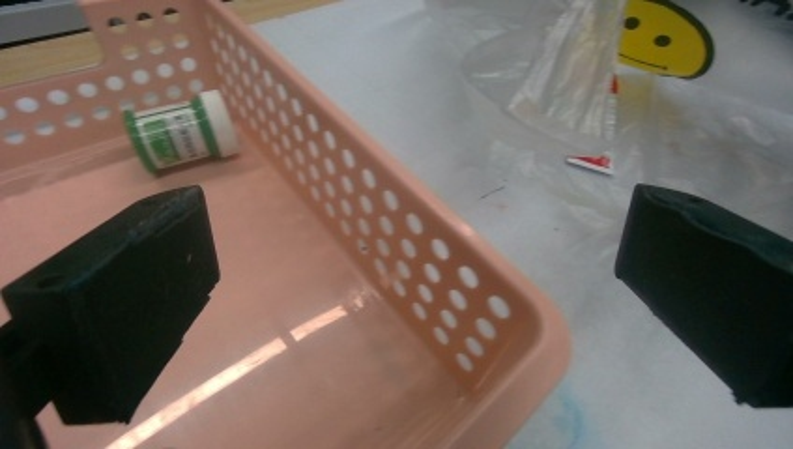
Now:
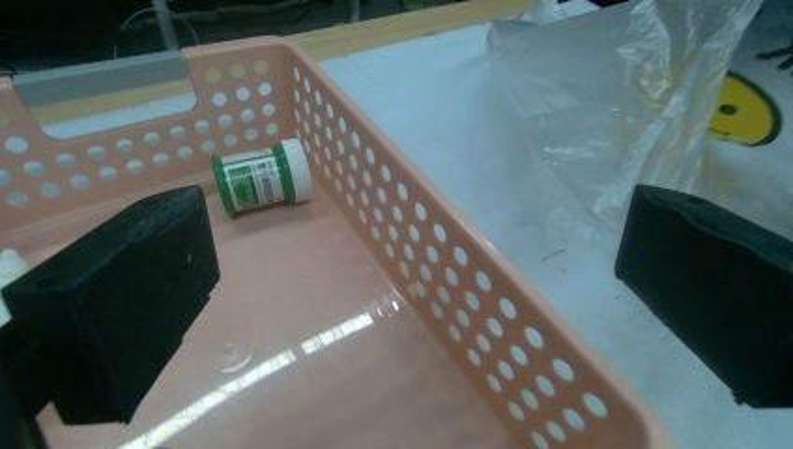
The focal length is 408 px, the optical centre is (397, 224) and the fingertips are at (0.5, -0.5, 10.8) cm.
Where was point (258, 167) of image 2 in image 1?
[174, 121]
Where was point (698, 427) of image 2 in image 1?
[632, 343]
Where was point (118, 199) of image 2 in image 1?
[29, 165]
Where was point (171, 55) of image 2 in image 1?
[63, 2]
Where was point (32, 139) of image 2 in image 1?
out of view
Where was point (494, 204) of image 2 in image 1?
[433, 147]
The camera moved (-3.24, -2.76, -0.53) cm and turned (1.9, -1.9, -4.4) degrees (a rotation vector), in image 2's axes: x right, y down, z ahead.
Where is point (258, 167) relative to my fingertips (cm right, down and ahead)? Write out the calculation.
Match in image 1: (174, 121)
Lens distortion: small
With the camera's turn undone = (174, 121) rotated by (-1.9, 1.9, 4.4) degrees = (201, 121)
Parallax in x = 201 - 258 = -57 px
Pixels from centre = 201 - 397 = -196 px
Depth = (focal length × move right - pixels from centre × move ahead) / parallax = (408 × (-3.24) - (-196) × (-0.53)) / (-57) = (-1321.92 - 103.88) / (-57) = -1425.8 / (-57) = 25.0 cm
Right of the camera = (x - centre x) × depth / focal length = (258 - 397) × 25.0 / 408 = -8.5 cm
Down from the camera = (y - centre y) × depth / focal length = (167 - 224) × 25.0 / 408 = -3.5 cm
From the fingertips = (right, down, depth) - fingertips = (-8.5, -3.5, 25.0) - (0.5, -0.5, 10.8) = (-9.0, -3.0, 14.2) cm
Is that point where the fingertips would close? no
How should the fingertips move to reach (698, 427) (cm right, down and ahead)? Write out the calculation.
Match in image 1: (632, 343)
Lens distortion: small
With the camera's turn undone = (632, 343) rotated by (-1.9, 1.9, 4.4) degrees = (642, 379)
Parallax in x = 642 - 698 = -56 px
Pixels from centre = 642 - 397 = 245 px
Depth = (focal length × move right - pixels from centre × move ahead) / parallax = (408 × (-3.24) - 245 × (-0.53)) / (-56) = (-1321.92 - (-129.85)) / (-56) = -1192.07 / (-56) = 21.3 cm
Right of the camera ≈ 16.0 cm
Down from the camera ≈ 10.8 cm
From the fingertips = (right, down, depth) - fingertips = (16.0, 10.8, 21.3) - (0.5, -0.5, 10.8) = (15.5, 11.3, 10.5) cm
Is that point where the fingertips would close? no
